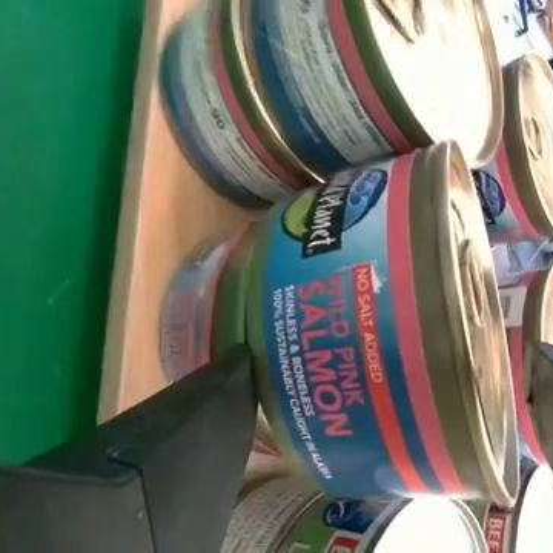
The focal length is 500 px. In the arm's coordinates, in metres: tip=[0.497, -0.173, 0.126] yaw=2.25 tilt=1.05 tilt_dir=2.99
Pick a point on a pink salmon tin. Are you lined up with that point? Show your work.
Pink salmon tin: pixel (378, 321)
Going straight down, the gripper lands at: (396, 361)
Gap right in the image ≈ -0.018 m
Gap up in the image ≈ 0.006 m
Image right, in the arm's axes = (cos(yaw), sin(yaw)) = (cos(2.25), sin(2.25)) = (-0.628, 0.778)
Image up, in the arm's axes = (-sin(yaw), cos(yaw)) = (-0.778, -0.628)
Move = gap right × image right + gap up × image up = -0.018 × (-0.628, 0.778) + 0.006 × (-0.778, -0.628) = (0.007, -0.018) m
New position = tip + move = (0.497, -0.173) + (0.007, -0.018) = (0.504, -0.191) m
Length of the move = √(0.007² + (-0.018)²) = 0.019 m
Lined up (within 0.02 m)? 0.019 < 0.02, so yes
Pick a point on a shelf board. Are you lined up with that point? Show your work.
Shelf board: pixel (134, 263)
Going straight down, the gripper lands at: (396, 361)
Gap right in the image ≈ -0.020 m
Gap up in the image ≈ 0.032 m
Image right, in the arm's axes = (cos(yaw), sin(yaw)) = (cos(2.25), sin(2.25)) = (-0.628, 0.778)
Image up, in the arm's axes = (-sin(yaw), cos(yaw)) = (-0.778, -0.628)
Move = gap right × image right + gap up × image up = -0.020 × (-0.628, 0.778) + 0.032 × (-0.778, -0.628) = (-0.012, -0.036) m
New position = tip + move = (0.497, -0.173) + (-0.012, -0.036) = (0.485, -0.209) m
Length of the move = √((-0.012)² + (-0.036)²) = 0.038 m
Lined up (within 0.02 m)? 0.038 ≥ 0.02, so no
